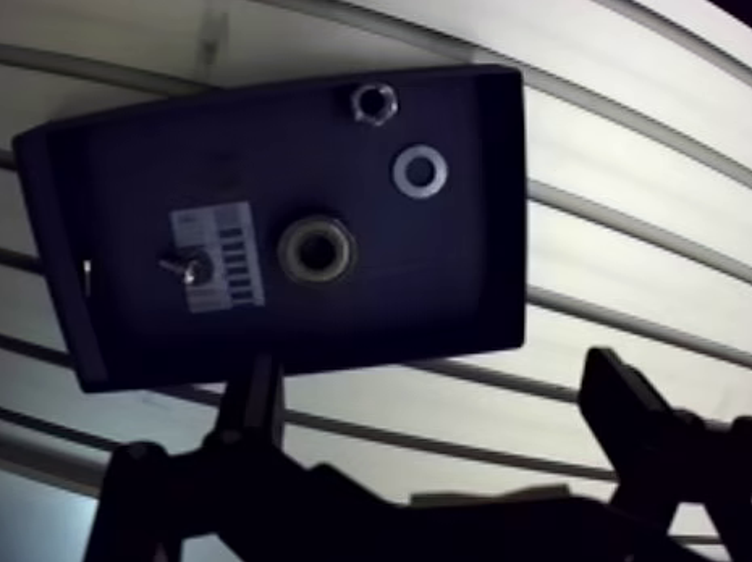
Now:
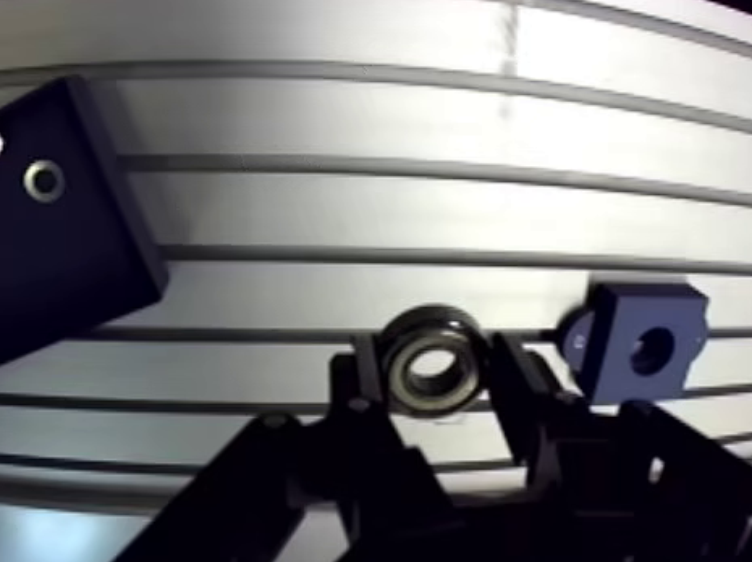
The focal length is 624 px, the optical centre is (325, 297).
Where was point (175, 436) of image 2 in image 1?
[422, 476]
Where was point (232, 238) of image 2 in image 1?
[579, 292]
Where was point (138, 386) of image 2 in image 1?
[411, 420]
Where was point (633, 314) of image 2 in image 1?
out of view
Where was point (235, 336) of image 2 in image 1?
[530, 387]
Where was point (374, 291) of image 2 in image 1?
[664, 371]
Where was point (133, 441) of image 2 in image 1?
[372, 475]
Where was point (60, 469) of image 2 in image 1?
hidden
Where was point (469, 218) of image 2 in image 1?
out of view
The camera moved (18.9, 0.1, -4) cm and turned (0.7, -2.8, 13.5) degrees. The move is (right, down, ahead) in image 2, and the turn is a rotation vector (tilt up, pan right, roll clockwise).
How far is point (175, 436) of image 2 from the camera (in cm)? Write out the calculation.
Match in image 1: (422, 476)
Lens distortion: too large to triangulate
Depth by eye ≈ 37.8 cm
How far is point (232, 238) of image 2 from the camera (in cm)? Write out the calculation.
Match in image 1: (579, 292)
Lens distortion: too large to triangulate
Depth by eye ≈ 33.1 cm
